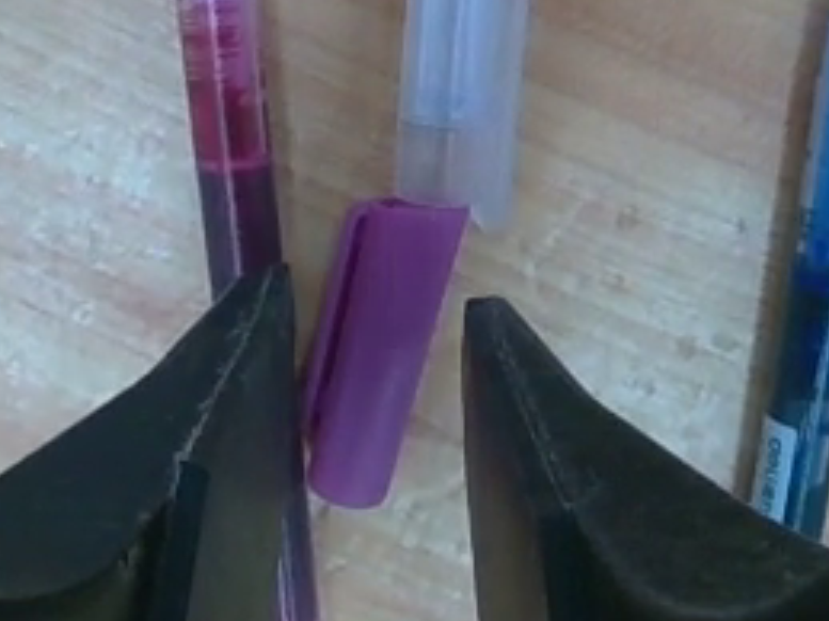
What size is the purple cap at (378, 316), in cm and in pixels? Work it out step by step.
True size ≈ 4.2 cm
Edges: (328, 502), (410, 203)
Apparent size = √((410 − 328)² + (502 − 203)²) = 310 px
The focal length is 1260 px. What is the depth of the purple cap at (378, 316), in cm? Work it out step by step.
Distance from the camera = focal length × true size / apparent size = 1260 × 4.2 / 310 = 17.1 cm
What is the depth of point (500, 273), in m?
0.16
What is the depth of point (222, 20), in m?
0.15
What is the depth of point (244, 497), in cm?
10.5
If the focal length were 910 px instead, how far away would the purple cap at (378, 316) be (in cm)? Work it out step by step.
Distance from the camera = focal length × true size / apparent size = 910 × 4.2 / 310 = 12.3 cm
